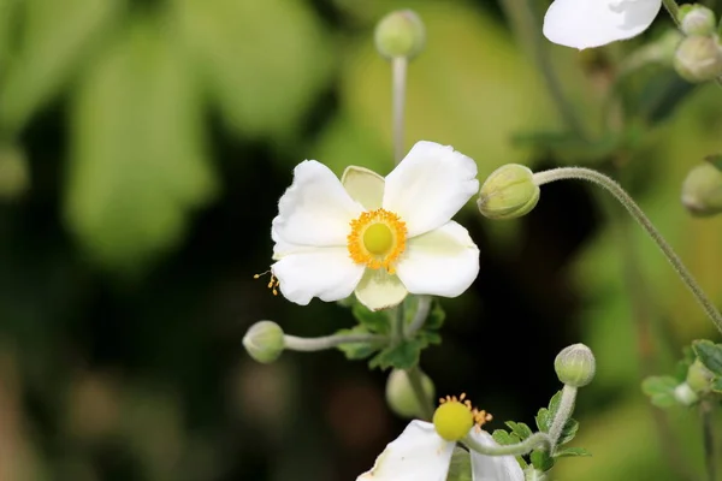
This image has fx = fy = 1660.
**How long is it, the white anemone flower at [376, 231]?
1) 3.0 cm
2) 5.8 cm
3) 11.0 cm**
2) 5.8 cm

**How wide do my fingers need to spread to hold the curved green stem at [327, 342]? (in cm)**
0.3 cm

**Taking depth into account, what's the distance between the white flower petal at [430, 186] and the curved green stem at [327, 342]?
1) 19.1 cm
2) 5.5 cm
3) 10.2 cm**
2) 5.5 cm

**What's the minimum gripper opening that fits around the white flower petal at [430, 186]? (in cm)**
2.0 cm

